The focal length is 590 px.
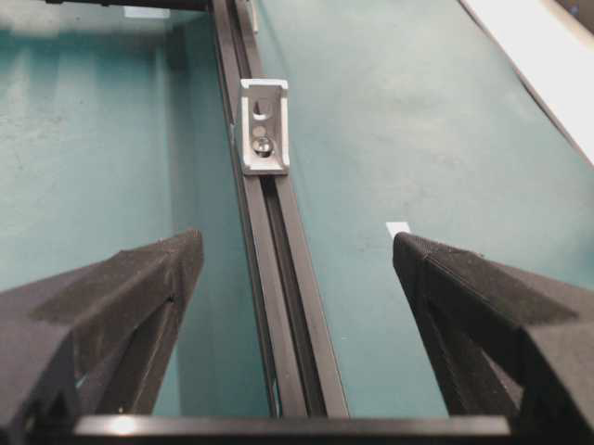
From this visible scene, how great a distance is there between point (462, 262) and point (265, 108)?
137 millimetres

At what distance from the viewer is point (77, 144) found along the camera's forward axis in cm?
28.8

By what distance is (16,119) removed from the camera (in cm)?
29.4

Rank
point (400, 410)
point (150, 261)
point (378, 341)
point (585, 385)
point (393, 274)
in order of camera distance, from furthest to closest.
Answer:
1. point (393, 274)
2. point (378, 341)
3. point (400, 410)
4. point (150, 261)
5. point (585, 385)

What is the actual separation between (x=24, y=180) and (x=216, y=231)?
0.297 ft

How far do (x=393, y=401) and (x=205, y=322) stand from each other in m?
0.076

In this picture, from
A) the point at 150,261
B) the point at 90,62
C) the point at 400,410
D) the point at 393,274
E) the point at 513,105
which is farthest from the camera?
the point at 513,105

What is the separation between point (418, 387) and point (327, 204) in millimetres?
100

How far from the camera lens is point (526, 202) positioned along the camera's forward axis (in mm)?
310

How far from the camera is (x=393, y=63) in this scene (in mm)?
393

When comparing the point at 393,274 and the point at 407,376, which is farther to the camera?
the point at 393,274

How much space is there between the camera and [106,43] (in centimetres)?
35.5

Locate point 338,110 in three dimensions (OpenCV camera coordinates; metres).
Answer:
(0.030, -0.063, 0.345)

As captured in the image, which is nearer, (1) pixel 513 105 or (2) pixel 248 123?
(2) pixel 248 123

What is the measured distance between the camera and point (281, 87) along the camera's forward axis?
237 mm

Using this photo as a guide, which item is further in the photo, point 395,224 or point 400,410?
point 395,224

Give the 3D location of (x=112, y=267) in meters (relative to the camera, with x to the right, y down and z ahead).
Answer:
(-0.036, 0.010, 0.121)

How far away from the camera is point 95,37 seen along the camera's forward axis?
0.358 metres

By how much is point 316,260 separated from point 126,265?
14.5 cm

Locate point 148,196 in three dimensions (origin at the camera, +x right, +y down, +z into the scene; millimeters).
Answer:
(-64, -10, 271)

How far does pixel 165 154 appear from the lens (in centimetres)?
29.3

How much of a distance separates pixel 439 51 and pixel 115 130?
237 mm

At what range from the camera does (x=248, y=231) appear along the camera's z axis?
0.225m
